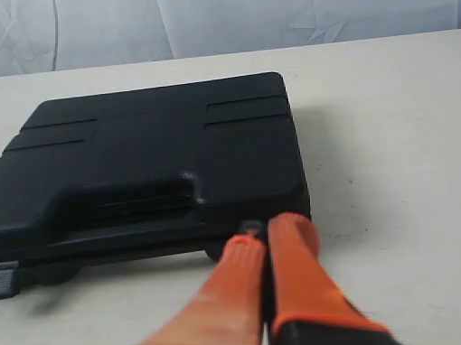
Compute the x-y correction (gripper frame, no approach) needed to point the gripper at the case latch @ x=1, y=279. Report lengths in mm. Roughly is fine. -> 194mm left, 143mm down
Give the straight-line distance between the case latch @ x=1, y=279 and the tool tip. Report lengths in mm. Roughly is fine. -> 296mm
